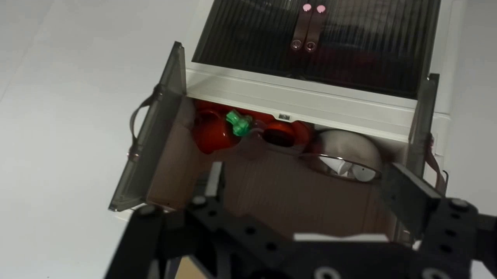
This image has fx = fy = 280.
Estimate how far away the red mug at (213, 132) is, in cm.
63.2
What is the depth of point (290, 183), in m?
0.697
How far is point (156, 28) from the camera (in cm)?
91.9
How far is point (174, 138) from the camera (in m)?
0.555
